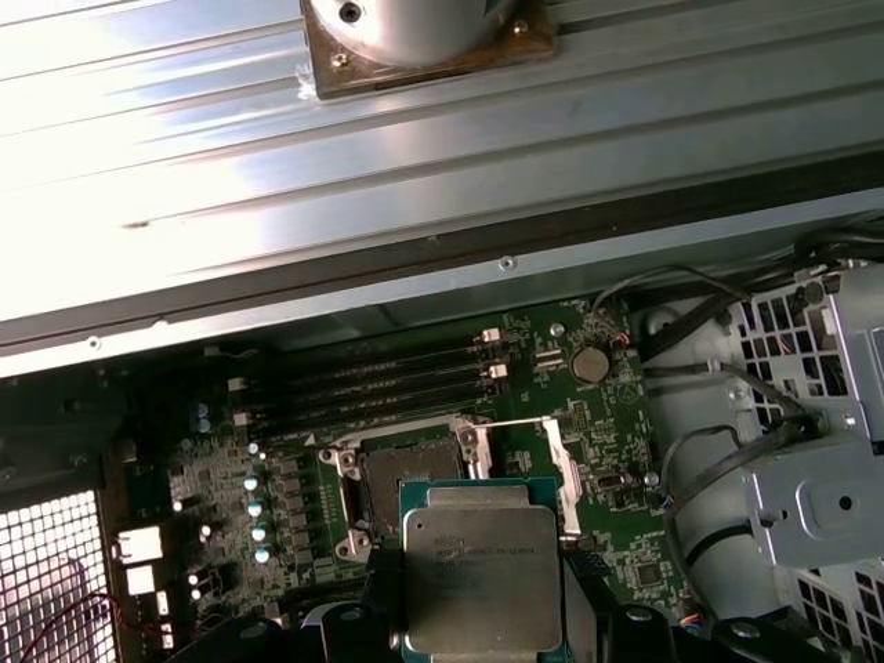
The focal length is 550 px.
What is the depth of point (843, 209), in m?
0.175
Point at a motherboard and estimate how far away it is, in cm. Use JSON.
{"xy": [293, 448], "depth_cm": 32.0}
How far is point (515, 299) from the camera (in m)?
0.307
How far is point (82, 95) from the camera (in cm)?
35.1
